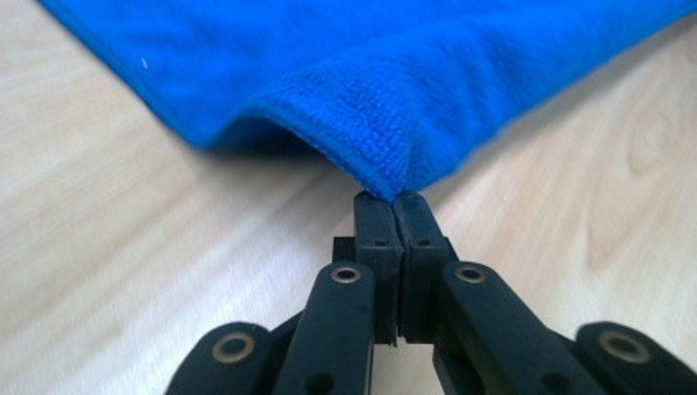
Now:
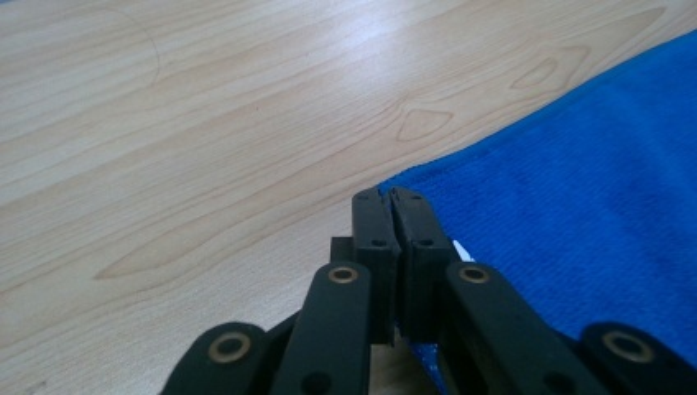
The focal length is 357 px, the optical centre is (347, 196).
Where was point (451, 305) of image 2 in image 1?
on the gripper
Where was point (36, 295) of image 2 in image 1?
out of view
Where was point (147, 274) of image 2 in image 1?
out of view
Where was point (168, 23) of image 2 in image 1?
out of view
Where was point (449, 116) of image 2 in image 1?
out of view
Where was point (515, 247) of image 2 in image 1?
[115, 27]
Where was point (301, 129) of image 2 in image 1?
out of view
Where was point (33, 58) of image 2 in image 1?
out of view
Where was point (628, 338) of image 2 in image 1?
on the gripper
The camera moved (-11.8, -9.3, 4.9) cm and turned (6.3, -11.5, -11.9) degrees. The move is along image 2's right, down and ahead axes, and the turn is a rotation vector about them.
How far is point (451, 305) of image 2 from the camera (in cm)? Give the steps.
Same point in image 1: it moves with the camera, so can't triangulate
Estimated depth ≈ 7.0 cm
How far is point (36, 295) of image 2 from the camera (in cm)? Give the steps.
Same point in image 1: out of view, so can't triangulate
Estimated depth ≈ 11.8 cm
